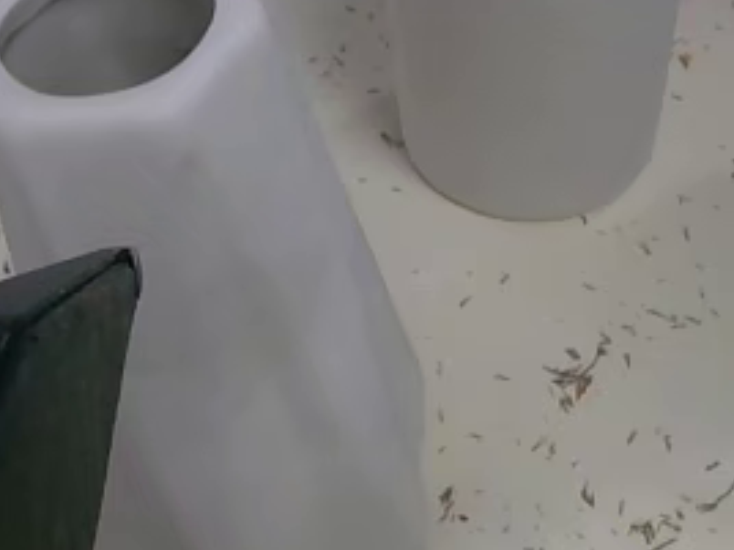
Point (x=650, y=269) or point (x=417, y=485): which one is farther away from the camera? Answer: point (x=650, y=269)
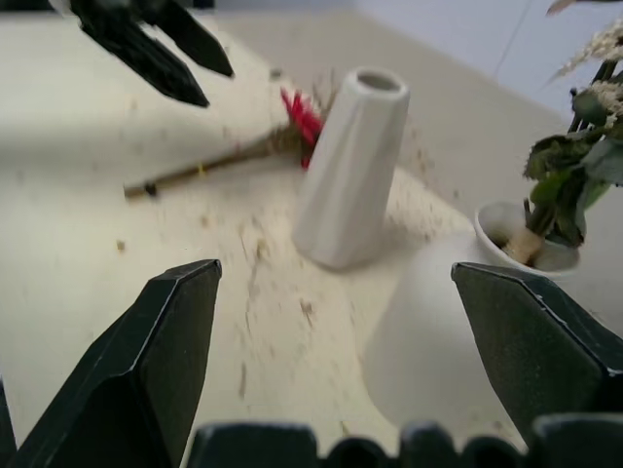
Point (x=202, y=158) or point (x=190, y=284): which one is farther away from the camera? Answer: point (x=202, y=158)
